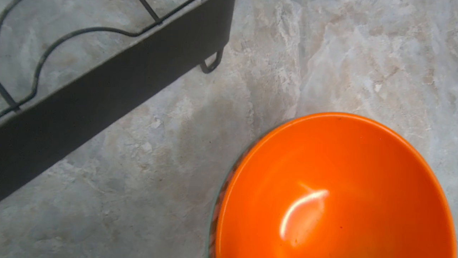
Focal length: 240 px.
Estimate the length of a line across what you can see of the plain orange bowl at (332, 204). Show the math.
True size ≈ 11.2 cm
Edges: (214, 233), (454, 233)
Size in pixels = 454 - 214 = 240 px
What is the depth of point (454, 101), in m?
0.226
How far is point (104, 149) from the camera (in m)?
0.155
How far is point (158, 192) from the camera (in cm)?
15.8
